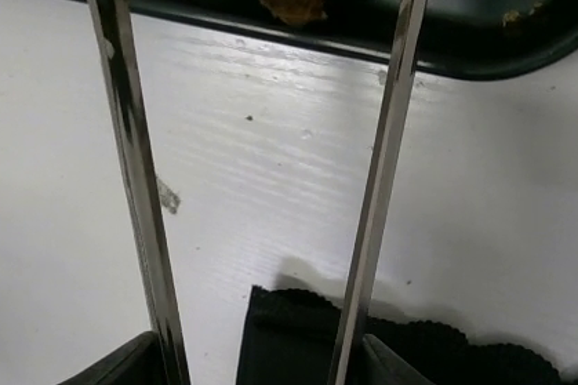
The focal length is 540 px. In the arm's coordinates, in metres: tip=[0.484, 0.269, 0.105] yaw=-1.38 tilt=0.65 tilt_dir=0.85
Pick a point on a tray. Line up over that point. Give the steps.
Tray: at (509, 10)
Going straight down, the gripper lands at: (352, 255)
Gap right in the image ≈ 0.047 m
Gap up in the image ≈ 0.088 m
Image right, in the arm's axes = (cos(yaw), sin(yaw)) = (cos(-1.38), sin(-1.38)) = (0.190, -0.982)
Image up, in the arm's axes = (-sin(yaw), cos(yaw)) = (0.982, 0.190)
Move = gap right × image right + gap up × image up = 0.047 × (0.190, -0.982) + 0.088 × (0.982, 0.190) = (0.095, -0.029) m
New position = tip + move = (0.484, 0.269) + (0.095, -0.029) = (0.579, 0.240) m
Distance to move = √(0.095² + (-0.029)²) = 0.099 m
Lined up before moving (within 0.02 m)? 0.099 ≥ 0.02, so no
